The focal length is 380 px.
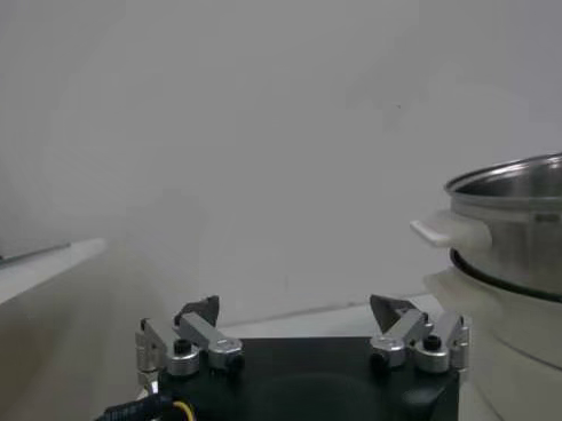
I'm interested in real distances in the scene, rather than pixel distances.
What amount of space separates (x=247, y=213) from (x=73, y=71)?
38.0 cm

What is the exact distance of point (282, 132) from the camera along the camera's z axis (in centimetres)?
63.0

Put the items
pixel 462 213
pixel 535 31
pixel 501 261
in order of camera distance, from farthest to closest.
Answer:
pixel 535 31 → pixel 462 213 → pixel 501 261

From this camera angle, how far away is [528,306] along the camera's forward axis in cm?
27.2

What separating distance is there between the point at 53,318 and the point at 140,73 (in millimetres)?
486

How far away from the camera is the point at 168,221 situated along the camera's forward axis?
2.179ft

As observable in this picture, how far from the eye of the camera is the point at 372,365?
153mm

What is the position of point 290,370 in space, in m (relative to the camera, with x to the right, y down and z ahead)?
(0.004, 0.065, 0.152)

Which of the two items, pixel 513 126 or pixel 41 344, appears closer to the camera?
pixel 513 126

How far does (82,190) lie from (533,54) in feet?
2.571

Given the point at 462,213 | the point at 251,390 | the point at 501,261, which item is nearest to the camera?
the point at 251,390

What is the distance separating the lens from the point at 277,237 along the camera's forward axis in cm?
65.9

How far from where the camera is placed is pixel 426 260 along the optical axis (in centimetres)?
65.2

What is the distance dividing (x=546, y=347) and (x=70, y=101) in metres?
0.724

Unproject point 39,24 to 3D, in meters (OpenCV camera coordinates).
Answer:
(-0.404, -0.311, 0.620)

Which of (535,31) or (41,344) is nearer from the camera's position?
(535,31)

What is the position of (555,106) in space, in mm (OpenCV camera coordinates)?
(440, -166, 603)

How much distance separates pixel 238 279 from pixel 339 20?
466mm

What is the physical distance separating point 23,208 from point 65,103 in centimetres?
20.9

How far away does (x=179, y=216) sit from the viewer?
2.172 ft

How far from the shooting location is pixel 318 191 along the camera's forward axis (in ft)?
2.110

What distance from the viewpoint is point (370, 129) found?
2.045ft

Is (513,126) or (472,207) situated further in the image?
(513,126)
